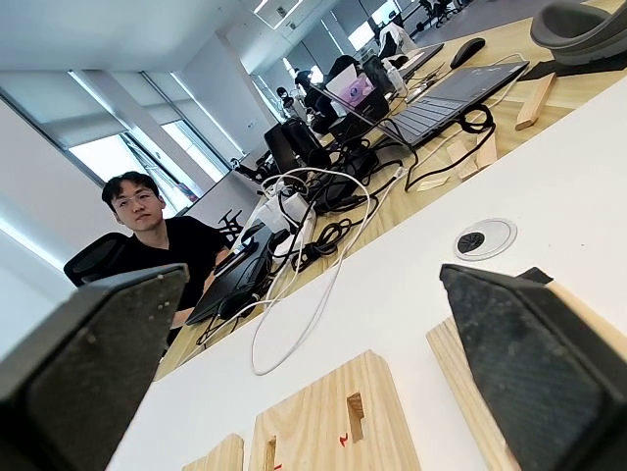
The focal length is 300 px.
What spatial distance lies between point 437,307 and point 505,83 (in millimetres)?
524

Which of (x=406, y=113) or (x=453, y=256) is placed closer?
(x=453, y=256)

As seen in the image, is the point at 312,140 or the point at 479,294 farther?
the point at 312,140

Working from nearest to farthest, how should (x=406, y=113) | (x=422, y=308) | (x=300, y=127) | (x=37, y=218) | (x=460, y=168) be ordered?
(x=422, y=308), (x=460, y=168), (x=406, y=113), (x=300, y=127), (x=37, y=218)

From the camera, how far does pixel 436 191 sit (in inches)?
17.24

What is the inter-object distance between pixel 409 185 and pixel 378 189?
92 millimetres

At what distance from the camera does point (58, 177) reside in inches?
60.50

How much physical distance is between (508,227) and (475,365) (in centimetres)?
25.7

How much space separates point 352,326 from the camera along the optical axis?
331mm

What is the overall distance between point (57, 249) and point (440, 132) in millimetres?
1711

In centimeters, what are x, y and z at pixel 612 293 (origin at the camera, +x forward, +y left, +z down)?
(18.4, -18.7, 2.6)

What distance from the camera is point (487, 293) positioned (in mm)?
72

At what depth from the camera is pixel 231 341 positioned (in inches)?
20.16

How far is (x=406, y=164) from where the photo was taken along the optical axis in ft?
1.967

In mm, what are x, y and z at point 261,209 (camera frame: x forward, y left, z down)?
(721, 126, -105)

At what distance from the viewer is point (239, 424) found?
0.340m

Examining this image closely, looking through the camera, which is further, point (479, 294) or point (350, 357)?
point (350, 357)

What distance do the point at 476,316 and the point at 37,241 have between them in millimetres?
1894

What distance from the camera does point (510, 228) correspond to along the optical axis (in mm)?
280

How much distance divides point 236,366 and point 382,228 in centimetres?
30.6

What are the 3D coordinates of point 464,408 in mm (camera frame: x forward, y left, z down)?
(173, -88, 90)

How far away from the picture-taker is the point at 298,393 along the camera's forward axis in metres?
0.275

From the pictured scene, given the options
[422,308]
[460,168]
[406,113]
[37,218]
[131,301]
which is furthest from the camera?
[37,218]
